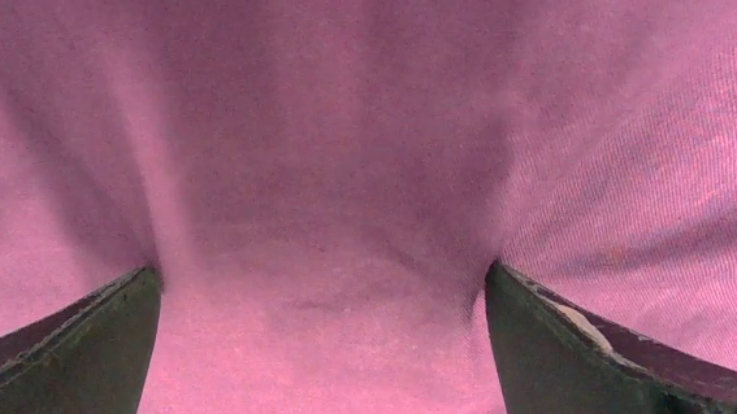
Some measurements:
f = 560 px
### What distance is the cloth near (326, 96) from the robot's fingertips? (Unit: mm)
51 mm

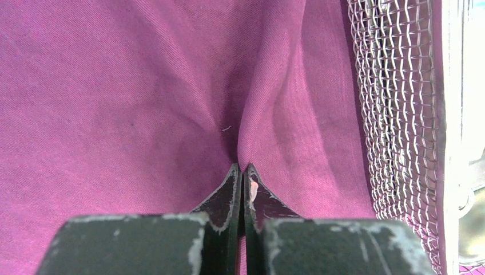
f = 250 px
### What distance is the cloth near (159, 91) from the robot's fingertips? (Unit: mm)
65 mm

